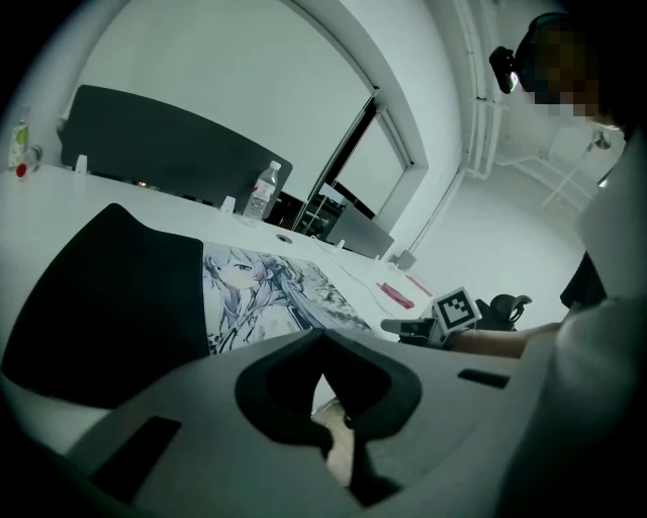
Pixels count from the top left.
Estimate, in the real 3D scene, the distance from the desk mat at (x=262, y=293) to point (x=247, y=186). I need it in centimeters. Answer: approx 39.7 centimeters
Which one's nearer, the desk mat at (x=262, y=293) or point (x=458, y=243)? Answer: The desk mat at (x=262, y=293) sits closer.
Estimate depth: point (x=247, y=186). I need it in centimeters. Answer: It's about 46.3 centimeters away.
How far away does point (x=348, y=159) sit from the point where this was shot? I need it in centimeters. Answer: 90.9 centimeters.
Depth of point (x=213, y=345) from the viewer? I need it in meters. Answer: 0.140 meters from the camera.
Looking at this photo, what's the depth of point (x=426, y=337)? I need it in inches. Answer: 9.2 inches or so.
